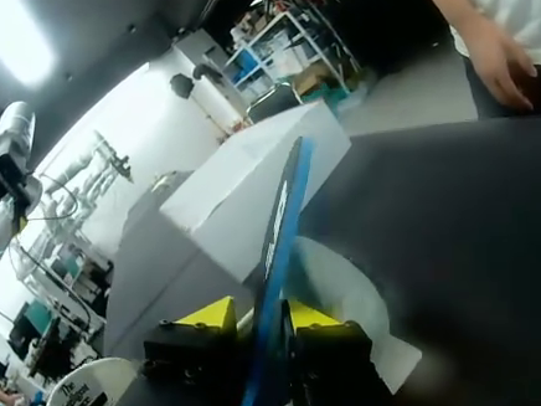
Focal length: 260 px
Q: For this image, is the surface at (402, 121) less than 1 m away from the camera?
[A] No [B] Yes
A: A
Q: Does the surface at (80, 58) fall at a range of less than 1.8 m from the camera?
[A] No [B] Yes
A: A
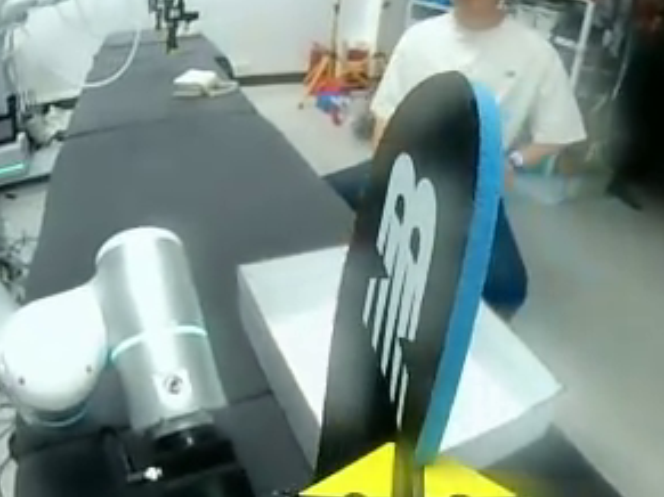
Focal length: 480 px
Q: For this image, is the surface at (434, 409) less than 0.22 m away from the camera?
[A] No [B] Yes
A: B
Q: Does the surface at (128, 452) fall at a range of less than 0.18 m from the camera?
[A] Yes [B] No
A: B
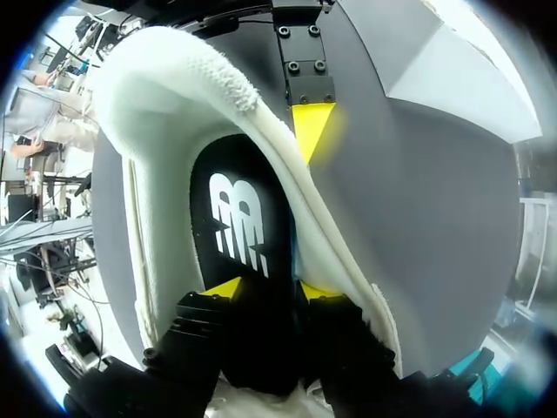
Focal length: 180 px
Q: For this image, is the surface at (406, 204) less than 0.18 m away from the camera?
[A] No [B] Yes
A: B
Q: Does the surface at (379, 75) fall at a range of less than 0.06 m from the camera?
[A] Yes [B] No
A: B
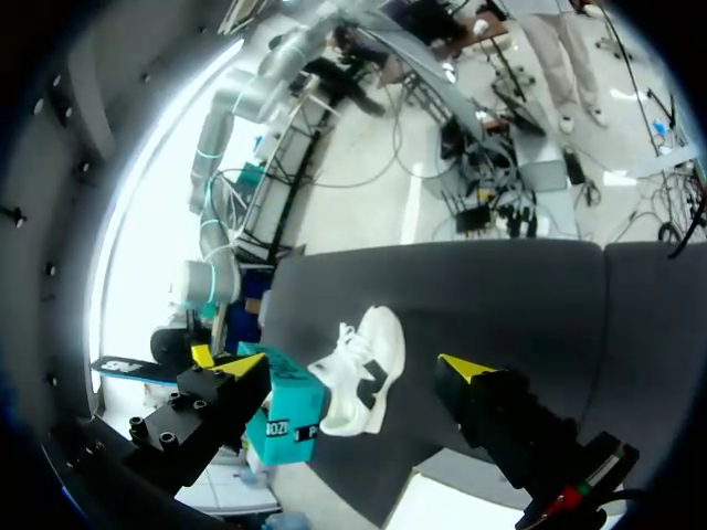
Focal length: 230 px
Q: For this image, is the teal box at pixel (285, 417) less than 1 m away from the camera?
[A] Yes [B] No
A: A
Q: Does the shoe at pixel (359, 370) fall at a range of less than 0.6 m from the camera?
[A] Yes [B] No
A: A
